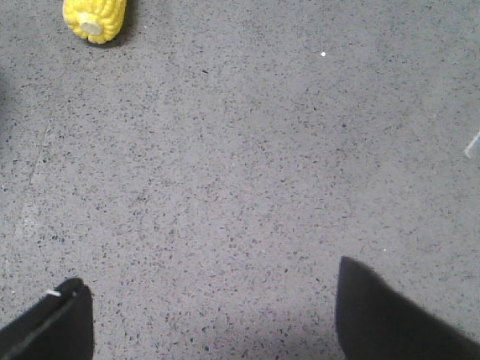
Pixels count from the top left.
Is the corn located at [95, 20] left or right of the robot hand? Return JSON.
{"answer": "left"}
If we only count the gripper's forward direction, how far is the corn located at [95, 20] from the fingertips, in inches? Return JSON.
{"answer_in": 11.0}
